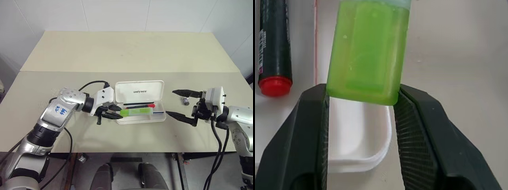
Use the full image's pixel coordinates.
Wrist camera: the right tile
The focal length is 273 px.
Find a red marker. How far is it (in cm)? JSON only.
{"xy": [272, 19], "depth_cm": 16.7}
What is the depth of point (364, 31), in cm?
9.1
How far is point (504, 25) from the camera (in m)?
0.189
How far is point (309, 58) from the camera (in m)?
0.164
